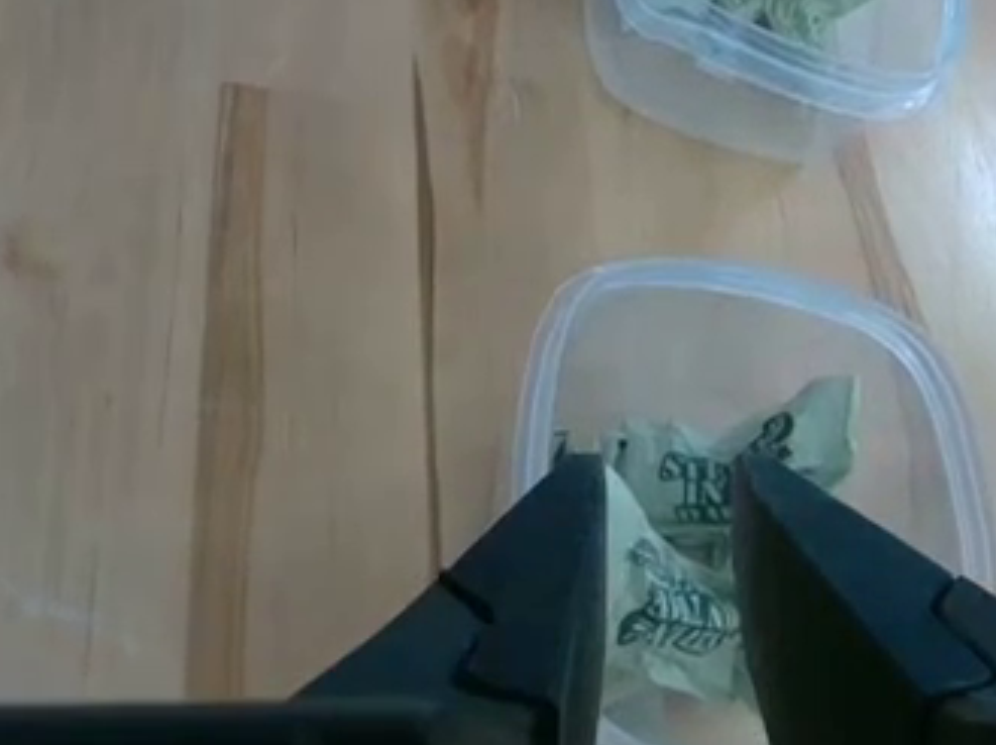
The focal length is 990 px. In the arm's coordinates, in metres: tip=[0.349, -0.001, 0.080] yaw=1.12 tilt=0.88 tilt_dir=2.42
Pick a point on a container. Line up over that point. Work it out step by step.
Container: at (773, 334)
Going straight down, the gripper lands at: (503, 647)
Error right in the image ≈ 0.036 m
Error up in the image ≈ 0.049 m
Image right, in the arm's axes = (cos(yaw), sin(yaw)) = (cos(1.12), sin(1.12)) = (0.436, 0.900)
Image up, in the arm's axes = (-sin(yaw), cos(yaw)) = (-0.900, 0.436)
Move = error right * image right + error up * image up = 0.036 * (0.436, 0.900) + 0.049 * (-0.900, 0.436) = (-0.028, 0.054) m
Target = tip + move = (0.349, -0.001) + (-0.028, 0.054) = (0.321, 0.053) m
Distance to move = sqrt((-0.028)^2 + 0.054^2) = 0.061 m
Lined up before the move (within 0.02 m)? 0.061 >= 0.02, so no
